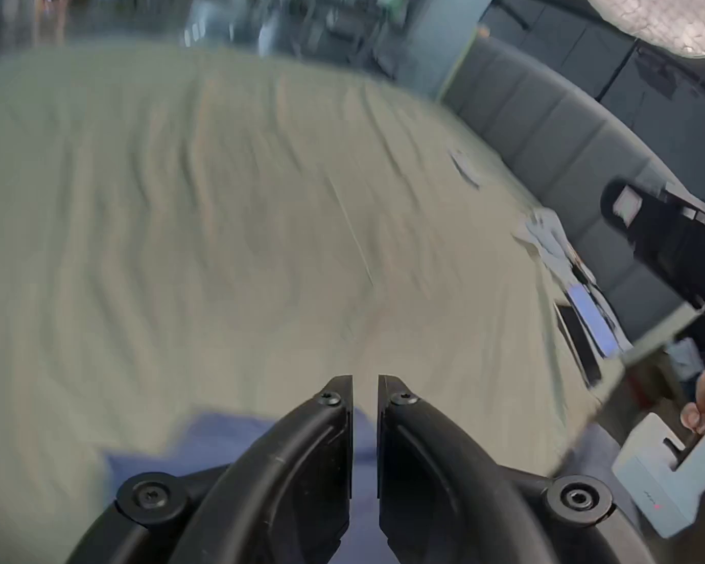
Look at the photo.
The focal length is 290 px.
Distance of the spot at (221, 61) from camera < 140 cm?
yes
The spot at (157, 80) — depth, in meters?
approx. 0.416 m
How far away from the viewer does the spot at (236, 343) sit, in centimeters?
approx. 24.2 cm
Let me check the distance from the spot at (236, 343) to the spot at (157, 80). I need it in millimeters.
approx. 581 mm
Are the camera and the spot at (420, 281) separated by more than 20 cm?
yes
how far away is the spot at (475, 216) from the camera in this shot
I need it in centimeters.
approx. 54.6 cm
